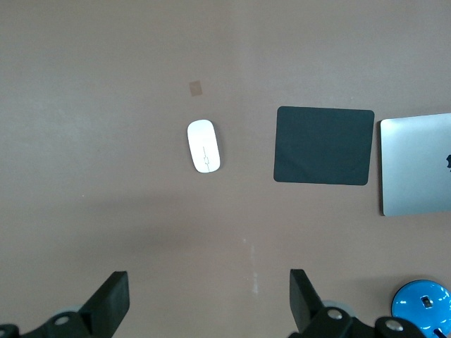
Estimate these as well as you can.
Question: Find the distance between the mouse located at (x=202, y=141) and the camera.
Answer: About 57.7 centimeters.

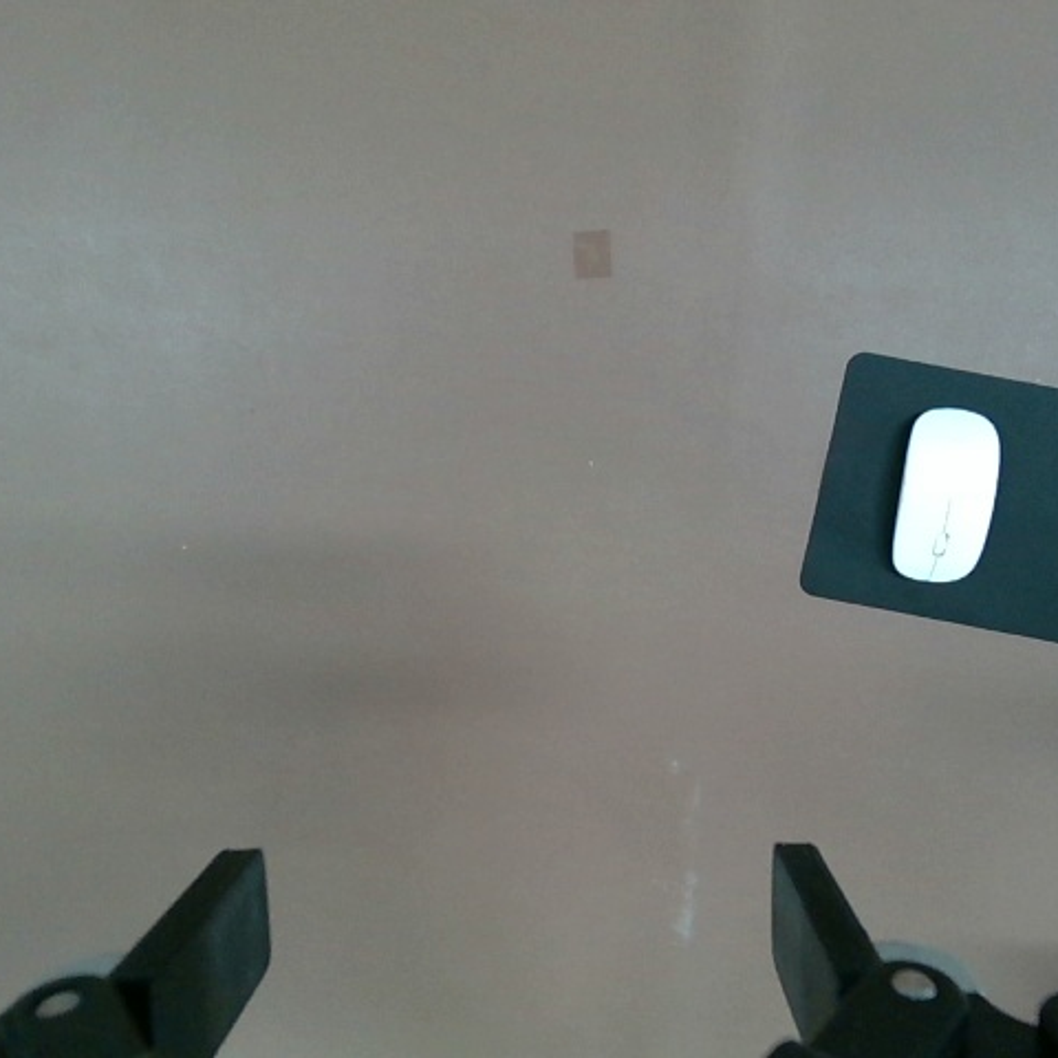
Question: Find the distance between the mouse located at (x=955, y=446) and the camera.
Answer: About 54.0 centimeters.

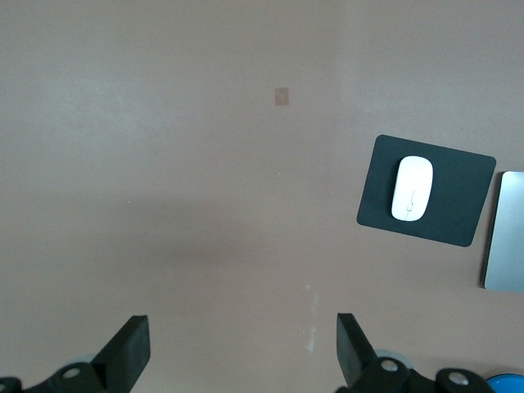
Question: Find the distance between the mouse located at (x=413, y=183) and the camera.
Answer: About 53.7 centimeters.

